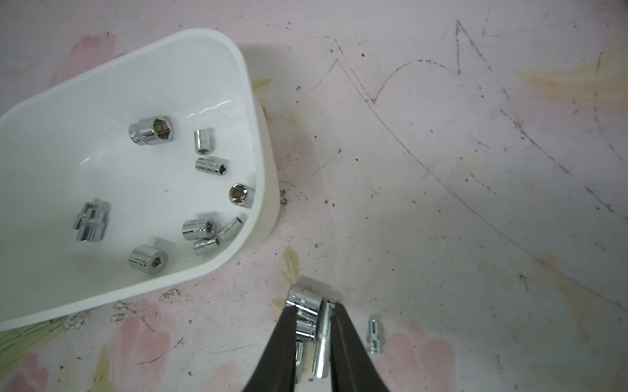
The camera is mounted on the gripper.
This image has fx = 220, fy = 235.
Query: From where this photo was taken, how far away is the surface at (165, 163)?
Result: 22 centimeters
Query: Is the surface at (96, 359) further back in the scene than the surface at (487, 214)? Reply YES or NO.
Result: YES
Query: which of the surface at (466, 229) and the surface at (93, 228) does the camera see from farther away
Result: The surface at (93, 228)
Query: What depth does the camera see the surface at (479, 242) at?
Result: 16 centimeters
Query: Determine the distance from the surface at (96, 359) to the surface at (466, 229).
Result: 33 centimeters
